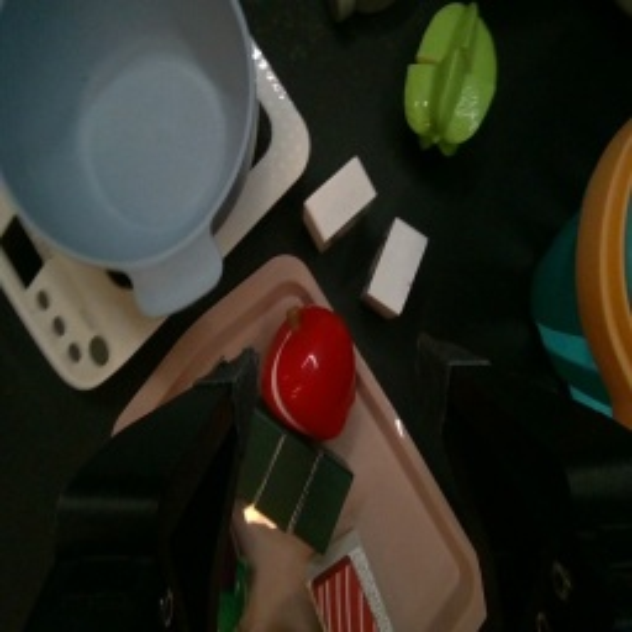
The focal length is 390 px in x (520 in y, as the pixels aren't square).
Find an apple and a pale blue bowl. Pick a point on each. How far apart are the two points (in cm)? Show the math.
Apple: pixel (309, 371), depth ≈ 19.9 cm
Pale blue bowl: pixel (124, 137), depth ≈ 21.2 cm
Difference in the image plane ≈ 14.0 cm
Depth difference = 21.2 − 19.9 = 1.3 cm
Total distance = √(difference in the image plane² + depth difference²) = √(14.0² + 1.3²) = 14.1 cm
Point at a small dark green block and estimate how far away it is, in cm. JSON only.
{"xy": [295, 485], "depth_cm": 20.6}
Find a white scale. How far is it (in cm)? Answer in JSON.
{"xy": [62, 272], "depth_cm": 22.9}
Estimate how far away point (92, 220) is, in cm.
19.2
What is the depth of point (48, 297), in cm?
23.4
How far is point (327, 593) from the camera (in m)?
0.207
